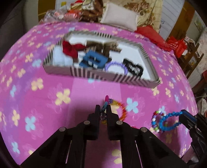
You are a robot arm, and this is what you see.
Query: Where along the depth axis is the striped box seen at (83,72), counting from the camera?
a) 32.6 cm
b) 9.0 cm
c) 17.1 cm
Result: c)
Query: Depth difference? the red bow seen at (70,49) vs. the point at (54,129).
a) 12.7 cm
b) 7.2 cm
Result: b)
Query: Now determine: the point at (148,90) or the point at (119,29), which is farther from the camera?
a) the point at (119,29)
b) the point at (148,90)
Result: a)
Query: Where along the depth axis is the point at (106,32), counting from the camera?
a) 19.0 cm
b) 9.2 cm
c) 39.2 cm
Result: c)
